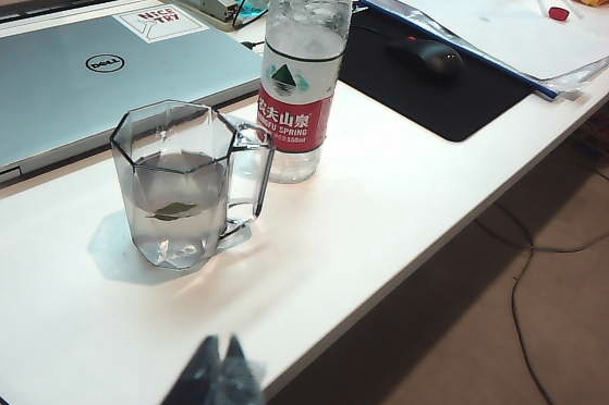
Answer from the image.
Operator: Compute the distance along the gripper's forward axis from the finger tips to the grey Dell laptop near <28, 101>.
Robot: Estimated 36.9 cm.
Operator: What distance is the bottle near <307, 25> from the camera at?
Robot: It's roughly 36.1 cm from the lens.
Operator: Does the end effector need a leftward or rightward shift to align with the grey Dell laptop?
Robot: Left for the grey Dell laptop.
Operator: How far left or right of the fingertips is the bottle near <307, 25>?
Robot: My estimate is 3.4 cm right.
